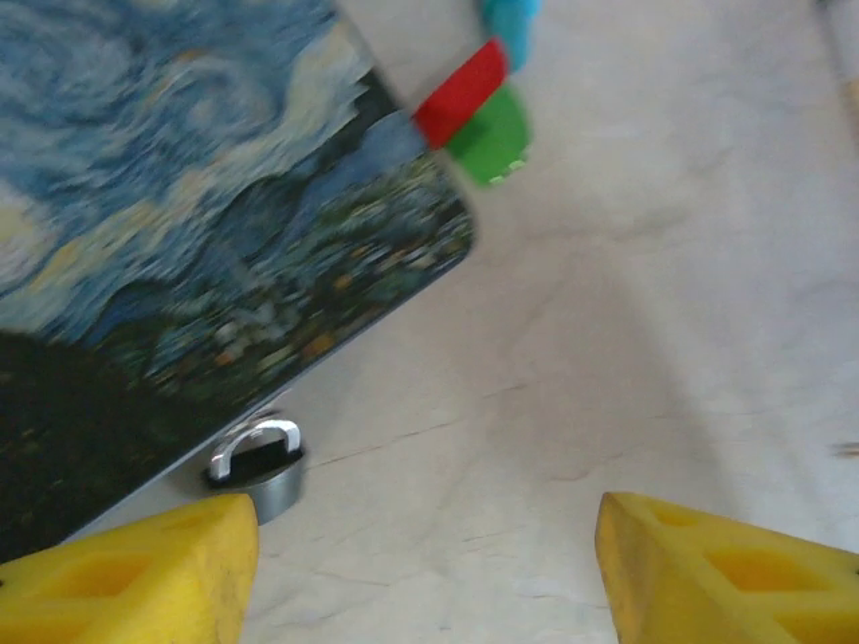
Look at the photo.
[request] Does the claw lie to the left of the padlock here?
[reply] No.
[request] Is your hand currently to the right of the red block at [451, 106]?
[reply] No.
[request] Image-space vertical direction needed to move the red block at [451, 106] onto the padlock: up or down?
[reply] Down.
